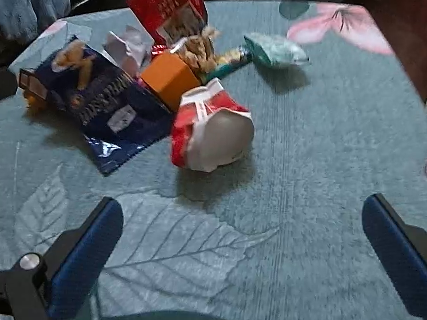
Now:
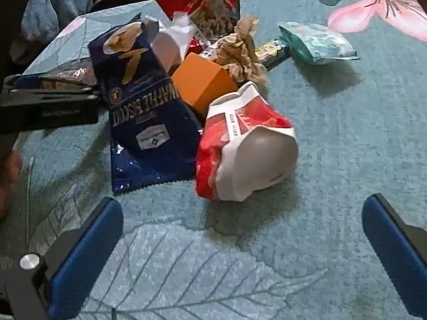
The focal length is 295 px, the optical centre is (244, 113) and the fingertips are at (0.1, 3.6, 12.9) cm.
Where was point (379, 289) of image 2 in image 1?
[325, 245]
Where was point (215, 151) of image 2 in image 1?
[187, 129]
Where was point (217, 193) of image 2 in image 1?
[188, 163]
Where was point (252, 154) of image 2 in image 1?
[217, 132]
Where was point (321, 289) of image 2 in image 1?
[275, 244]
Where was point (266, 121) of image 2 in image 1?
[229, 107]
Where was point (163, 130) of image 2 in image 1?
[129, 110]
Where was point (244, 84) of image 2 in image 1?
[211, 80]
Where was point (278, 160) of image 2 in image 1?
[239, 139]
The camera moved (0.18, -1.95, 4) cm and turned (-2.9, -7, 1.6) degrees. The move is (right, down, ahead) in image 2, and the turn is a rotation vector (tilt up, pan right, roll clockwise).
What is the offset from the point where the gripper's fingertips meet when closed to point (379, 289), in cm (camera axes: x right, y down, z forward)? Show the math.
Same point in image 1: (325, 245)
Lens distortion: too large to triangulate
Depth ≈ 12.0 cm
Right of the camera ≈ 7.0 cm
Down from the camera ≈ 9.1 cm
From the fingertips = (right, down, depth) − fingertips = (7.0, 9.1, 12.0) − (0.1, 3.6, 12.9) = (6.9, 5.5, -0.9) cm
If I closed now, would that point be between the fingertips? no
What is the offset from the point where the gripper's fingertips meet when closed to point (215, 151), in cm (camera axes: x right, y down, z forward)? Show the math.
Same point in image 1: (187, 129)
Lens distortion: small
Corrected for the turn = (187, 129) rotated by (2.9, 7, -1.6) degrees = (224, 115)
Shift in y = 115 − 151 = -36 px
Pixels from centre = 115 − 113 = 2 px
Depth = (focal length × move down − pixels from centre × move ahead) ÷ shift = (295 × (-1.95) − 2 × 4) ÷ (-36) = (-575.25 − 8) ÷ (-36) = -583.25 ÷ (-36) = 16.2 cm
Right of the camera = (x − centre x) × depth ÷ focal length = (215 − 244) × 16.2 ÷ 295 = -1.6 cm
Down from the camera = (y − centre y) × depth ÷ focal length = (151 − 113) × 16.2 ÷ 295 = 2.1 cm
From the fingertips = (right, down, depth) − fingertips = (-1.6, 2.1, 16.2) − (0.1, 3.6, 12.9) = (-1.7, -1.5, 3.3) cm
If I closed now, would that point be between the fingertips? no
